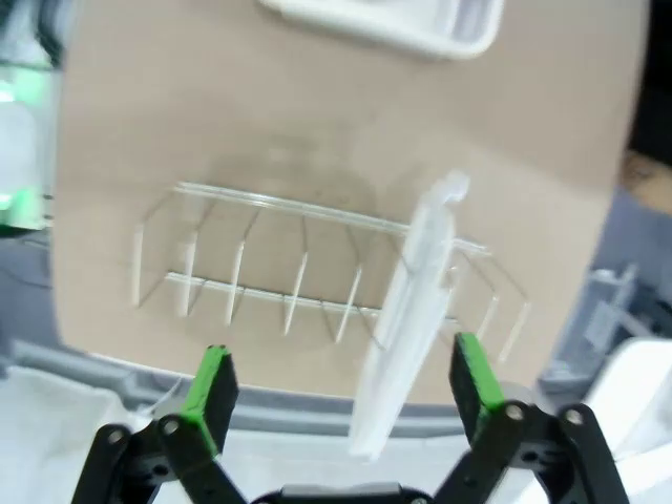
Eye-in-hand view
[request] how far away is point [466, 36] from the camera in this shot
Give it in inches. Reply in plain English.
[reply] 10.4 in from the camera.
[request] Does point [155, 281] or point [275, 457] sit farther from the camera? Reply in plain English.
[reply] Point [275, 457] is further.
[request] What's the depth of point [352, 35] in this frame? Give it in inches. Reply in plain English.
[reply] Point [352, 35] sits about 11.1 in away.
